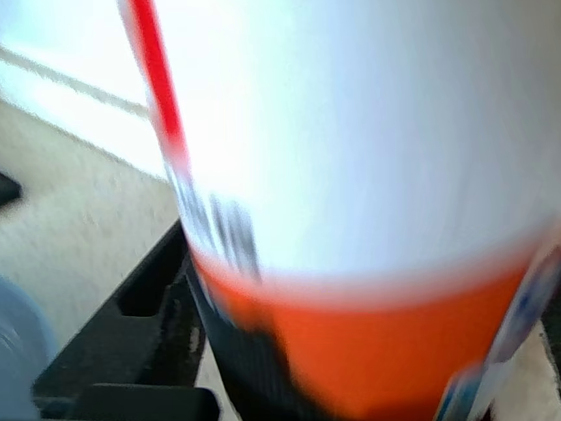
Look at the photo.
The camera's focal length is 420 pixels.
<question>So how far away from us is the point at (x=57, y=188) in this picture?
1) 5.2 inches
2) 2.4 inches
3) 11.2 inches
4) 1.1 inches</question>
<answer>3</answer>
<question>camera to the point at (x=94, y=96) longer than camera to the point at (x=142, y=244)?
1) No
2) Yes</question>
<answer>2</answer>
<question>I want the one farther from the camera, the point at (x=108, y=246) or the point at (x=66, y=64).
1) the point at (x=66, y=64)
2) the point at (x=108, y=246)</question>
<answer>1</answer>
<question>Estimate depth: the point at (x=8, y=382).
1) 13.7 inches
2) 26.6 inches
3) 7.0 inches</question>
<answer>3</answer>
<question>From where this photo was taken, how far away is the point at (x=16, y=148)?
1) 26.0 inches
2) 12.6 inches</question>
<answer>2</answer>
